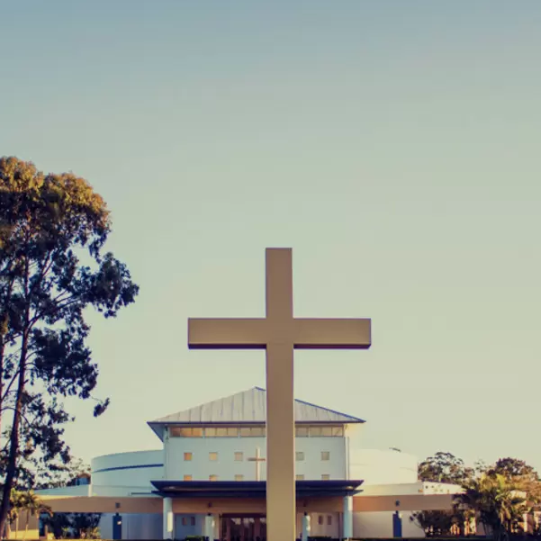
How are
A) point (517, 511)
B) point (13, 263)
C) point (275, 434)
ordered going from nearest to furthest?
point (275, 434)
point (13, 263)
point (517, 511)

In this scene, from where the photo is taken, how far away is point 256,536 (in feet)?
230

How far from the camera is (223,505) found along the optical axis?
69885 millimetres

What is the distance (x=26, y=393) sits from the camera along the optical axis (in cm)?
4025

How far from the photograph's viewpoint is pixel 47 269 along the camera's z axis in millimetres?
40686

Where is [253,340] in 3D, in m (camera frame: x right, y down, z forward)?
(-0.33, 1.36, 20.41)

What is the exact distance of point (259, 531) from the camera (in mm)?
70502

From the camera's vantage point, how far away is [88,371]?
41.1m

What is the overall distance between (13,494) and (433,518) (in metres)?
27.8

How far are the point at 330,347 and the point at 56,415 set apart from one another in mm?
22381

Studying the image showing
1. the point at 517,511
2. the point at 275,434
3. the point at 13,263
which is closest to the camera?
the point at 275,434

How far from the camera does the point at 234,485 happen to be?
66153 millimetres

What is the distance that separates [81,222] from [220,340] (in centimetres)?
2200

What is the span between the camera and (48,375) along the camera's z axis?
40.5 m

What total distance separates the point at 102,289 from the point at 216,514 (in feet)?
108

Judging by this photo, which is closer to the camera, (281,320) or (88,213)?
(281,320)

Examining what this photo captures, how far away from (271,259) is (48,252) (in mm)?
21127

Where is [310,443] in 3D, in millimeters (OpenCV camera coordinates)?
(2766, 12074, 73282)

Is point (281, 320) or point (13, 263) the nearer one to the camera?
point (281, 320)

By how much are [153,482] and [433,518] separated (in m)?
19.1

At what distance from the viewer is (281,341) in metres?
20.5

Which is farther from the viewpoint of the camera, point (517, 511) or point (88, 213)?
point (517, 511)

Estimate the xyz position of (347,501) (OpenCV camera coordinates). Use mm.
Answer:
(5070, 15156, 68631)
